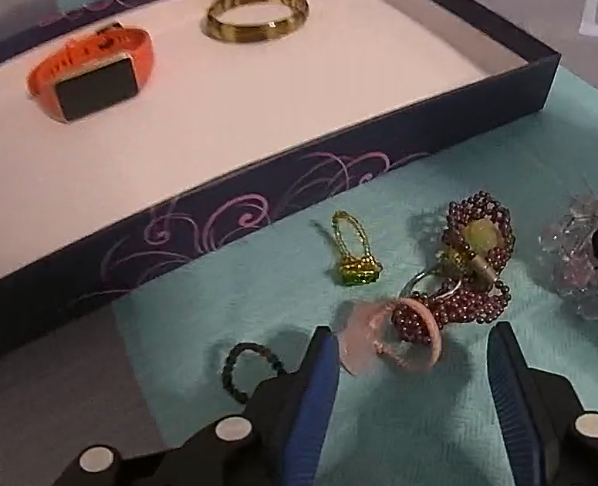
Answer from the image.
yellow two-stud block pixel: not visible
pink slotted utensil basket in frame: no
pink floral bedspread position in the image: can't see any pink floral bedspread
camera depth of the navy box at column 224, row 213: 5.9 inches
